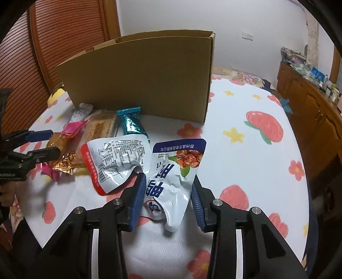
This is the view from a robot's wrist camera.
**Question:** From the viewpoint of this shot, is the point at (174, 214) under 2 inches away?
(a) No
(b) Yes
**Answer:** a

**Question:** depth check: the point at (158, 250) vs the point at (212, 220), which is farther
(a) the point at (158, 250)
(b) the point at (212, 220)
**Answer:** a

**Question:** Find the depth of the teal packet at pixel (133, 126).
(a) 7.2 inches
(b) 3.3 inches
**Answer:** a

**Question:** Does the camera see the point at (69, 93) from a shorter distance than the point at (233, 178)?
(a) Yes
(b) No
**Answer:** b

**Question:** distance from the point at (234, 148) to the teal packet at pixel (133, 126)?
(a) 5.6 inches
(b) 2.8 inches
**Answer:** a

**Question:** Along the viewing direction, how far away is the point at (229, 226)?
(a) 2.2 inches
(b) 1.0 inches
(c) 0.5 inches
**Answer:** a

**Question:** i need the depth for the point at (234, 148)
(a) 1.4 inches
(b) 13.7 inches
(c) 3.0 inches
(d) 6.5 inches
**Answer:** d

